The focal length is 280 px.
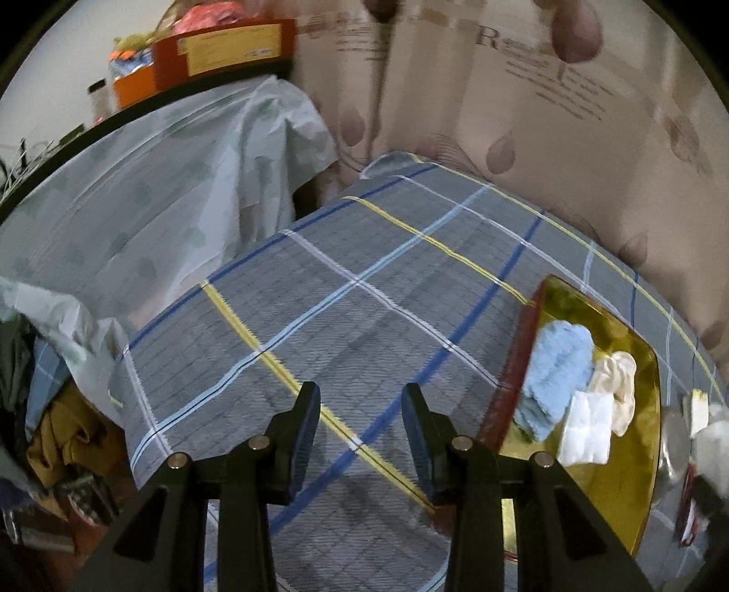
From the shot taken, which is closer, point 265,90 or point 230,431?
point 230,431

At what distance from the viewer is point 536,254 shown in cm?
31.1

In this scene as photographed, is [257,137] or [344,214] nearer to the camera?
[344,214]

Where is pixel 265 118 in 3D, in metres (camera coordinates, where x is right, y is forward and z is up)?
(-0.229, 0.532, 0.477)

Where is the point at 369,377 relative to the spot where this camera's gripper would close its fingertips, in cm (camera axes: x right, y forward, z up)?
(0.8, 7.4, -1.3)

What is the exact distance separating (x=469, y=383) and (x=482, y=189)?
0.353 m

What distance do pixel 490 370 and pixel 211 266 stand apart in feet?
2.085

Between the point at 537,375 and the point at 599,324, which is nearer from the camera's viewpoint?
the point at 537,375

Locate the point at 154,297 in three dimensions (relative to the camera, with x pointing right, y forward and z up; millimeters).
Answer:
(-513, 562, 41)

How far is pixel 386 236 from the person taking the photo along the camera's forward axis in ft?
1.013

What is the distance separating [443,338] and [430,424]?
151 millimetres

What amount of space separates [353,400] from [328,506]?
0.078 metres

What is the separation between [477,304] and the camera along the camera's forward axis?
0.837 feet

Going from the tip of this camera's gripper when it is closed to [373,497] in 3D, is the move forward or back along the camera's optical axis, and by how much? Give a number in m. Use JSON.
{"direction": "forward", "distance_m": 0.021}

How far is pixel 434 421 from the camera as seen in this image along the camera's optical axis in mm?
89

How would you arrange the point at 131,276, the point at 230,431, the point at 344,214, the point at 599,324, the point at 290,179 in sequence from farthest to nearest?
the point at 290,179 > the point at 131,276 > the point at 344,214 > the point at 599,324 > the point at 230,431

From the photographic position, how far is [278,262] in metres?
0.274

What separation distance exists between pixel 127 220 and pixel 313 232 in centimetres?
48.1

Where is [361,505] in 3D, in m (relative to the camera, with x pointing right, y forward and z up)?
(0.002, 0.148, -0.121)

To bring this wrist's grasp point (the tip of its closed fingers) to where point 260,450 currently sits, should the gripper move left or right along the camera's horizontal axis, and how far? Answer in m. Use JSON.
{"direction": "left", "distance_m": 0.029}

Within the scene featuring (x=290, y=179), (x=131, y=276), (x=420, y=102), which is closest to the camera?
(x=420, y=102)

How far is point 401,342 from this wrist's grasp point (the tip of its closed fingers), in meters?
0.101

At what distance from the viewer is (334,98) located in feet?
1.661

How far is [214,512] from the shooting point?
0.450 ft

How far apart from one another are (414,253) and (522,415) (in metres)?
0.196

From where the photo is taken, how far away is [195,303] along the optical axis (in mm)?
236

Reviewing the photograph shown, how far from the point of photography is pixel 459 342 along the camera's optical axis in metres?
0.228
